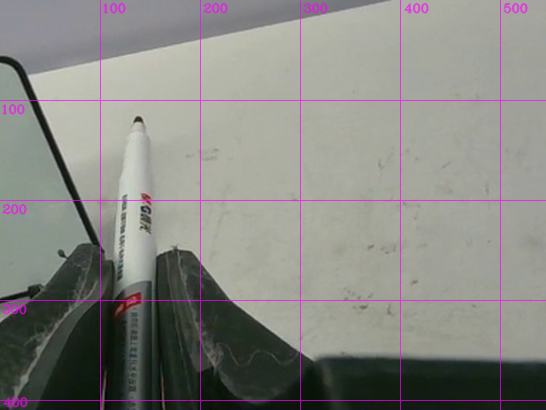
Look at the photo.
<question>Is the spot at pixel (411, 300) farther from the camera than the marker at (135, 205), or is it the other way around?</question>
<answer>The spot at pixel (411, 300).</answer>
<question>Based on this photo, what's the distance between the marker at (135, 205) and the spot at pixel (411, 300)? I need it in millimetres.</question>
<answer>355 millimeters.</answer>
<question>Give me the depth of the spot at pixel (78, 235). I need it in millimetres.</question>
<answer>528 millimeters.</answer>
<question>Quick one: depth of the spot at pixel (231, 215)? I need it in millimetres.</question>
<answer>576 millimeters.</answer>
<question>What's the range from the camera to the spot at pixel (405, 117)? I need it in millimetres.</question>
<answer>593 millimeters.</answer>
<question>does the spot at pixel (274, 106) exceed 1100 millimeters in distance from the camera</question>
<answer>Nope.</answer>
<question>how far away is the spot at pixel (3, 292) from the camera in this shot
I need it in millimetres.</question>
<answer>552 millimeters.</answer>
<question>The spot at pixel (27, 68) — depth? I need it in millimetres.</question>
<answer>881 millimeters.</answer>
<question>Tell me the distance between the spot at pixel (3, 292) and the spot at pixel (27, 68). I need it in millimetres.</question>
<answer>452 millimeters.</answer>
